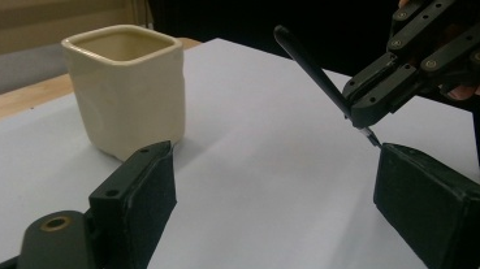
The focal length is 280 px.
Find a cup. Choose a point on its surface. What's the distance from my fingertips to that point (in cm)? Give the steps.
Where the fingertips would meet: at (272, 161), depth ≈ 11.2 cm
Cup: at (133, 96), depth ≈ 22.9 cm
Ahead = object depth − fingertip depth = 22.9 − 11.2 = 11.7 cm
Right of the fingertips ≈ -10.2 cm
Down from the fingertips ≈ -5.0 cm
Total distance = √(ahead² + right² + down²) = √(11.7² + (-10.2)² + (-5.0)²) = 16.3 cm
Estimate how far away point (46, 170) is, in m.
0.264
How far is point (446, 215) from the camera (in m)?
0.072
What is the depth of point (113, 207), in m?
0.066
